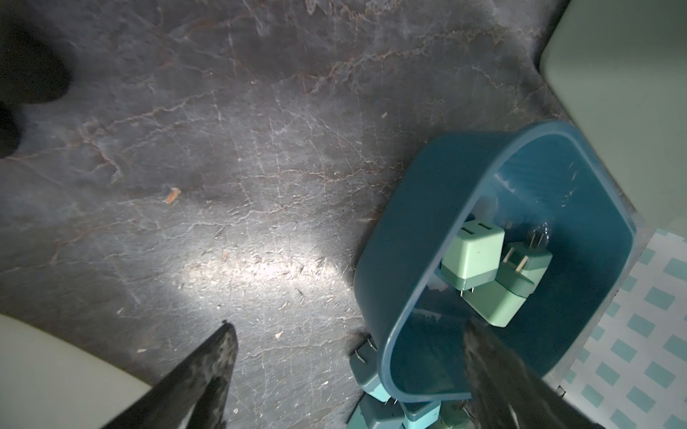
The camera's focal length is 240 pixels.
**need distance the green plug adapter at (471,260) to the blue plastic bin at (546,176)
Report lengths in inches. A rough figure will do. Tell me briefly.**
About 3 inches, straight-line.

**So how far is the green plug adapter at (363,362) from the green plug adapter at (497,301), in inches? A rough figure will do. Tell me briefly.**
5 inches or so.

